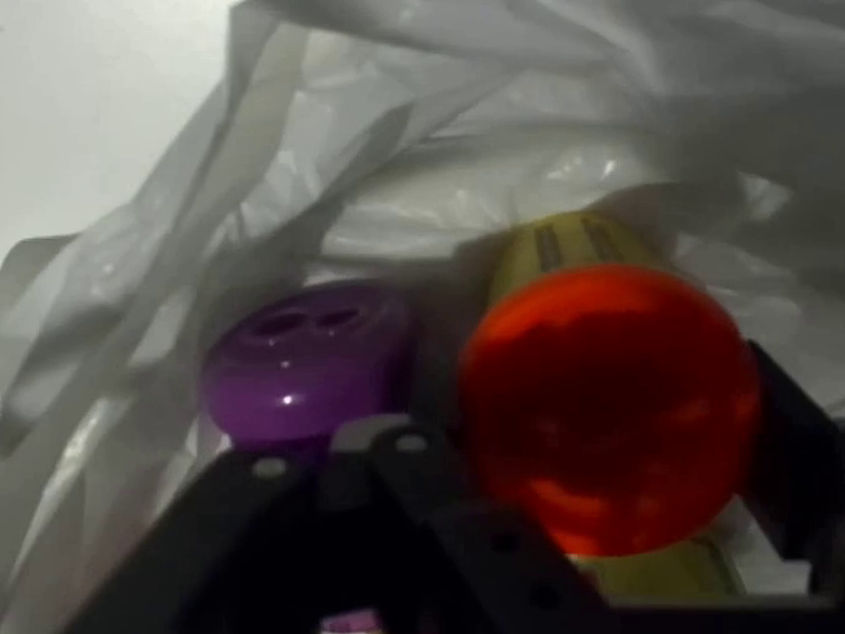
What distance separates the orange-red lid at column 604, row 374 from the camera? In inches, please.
Its depth is about 5.7 inches.
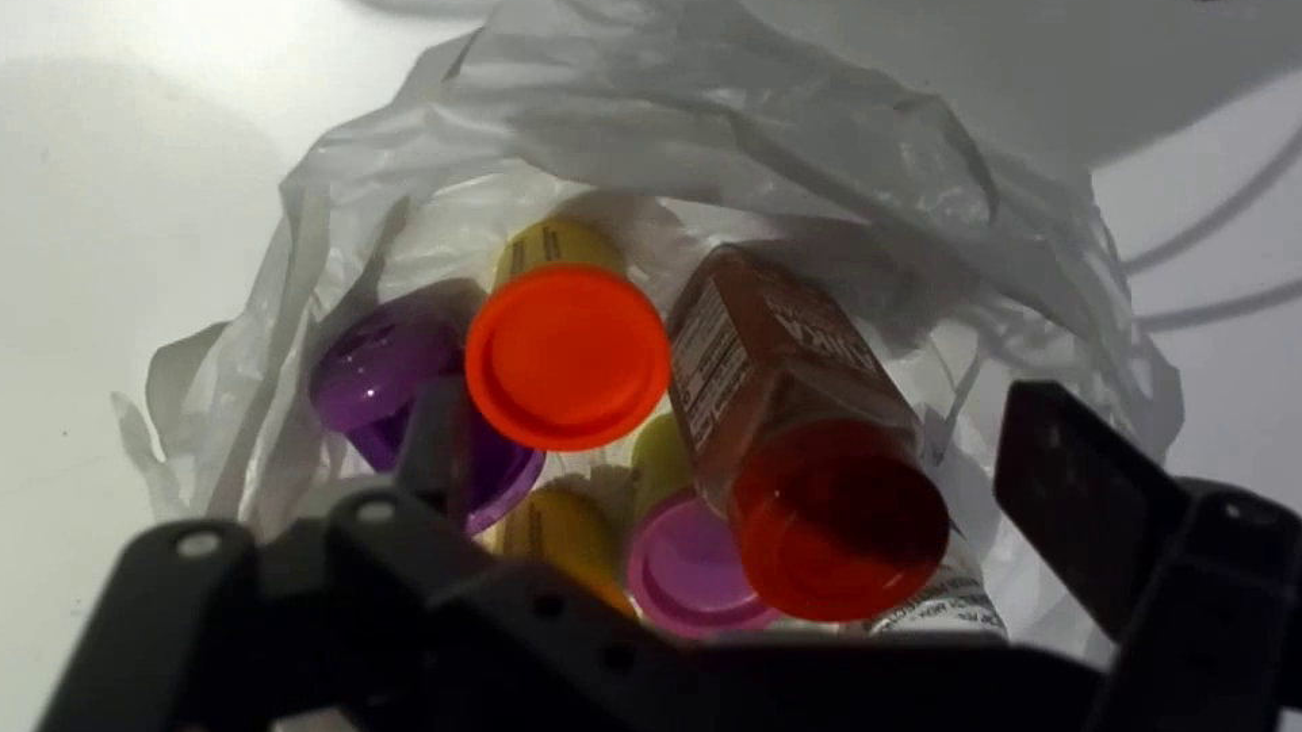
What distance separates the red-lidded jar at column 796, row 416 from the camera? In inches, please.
Its depth is about 8.5 inches.
